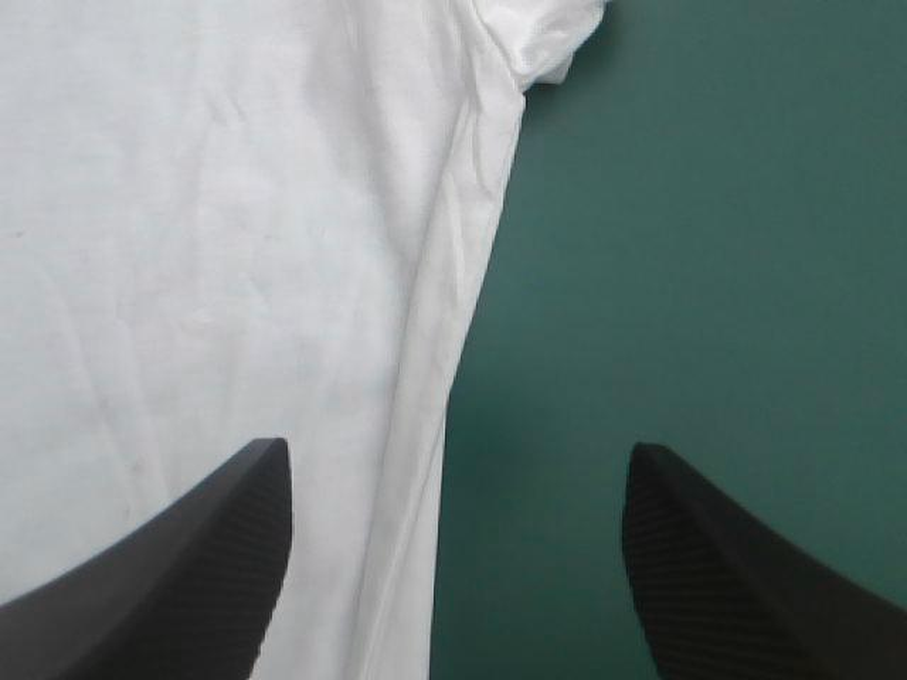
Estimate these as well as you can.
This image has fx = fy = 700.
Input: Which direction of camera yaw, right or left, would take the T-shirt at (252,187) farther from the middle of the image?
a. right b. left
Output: a
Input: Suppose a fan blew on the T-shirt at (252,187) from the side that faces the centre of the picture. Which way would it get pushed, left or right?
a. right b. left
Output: b
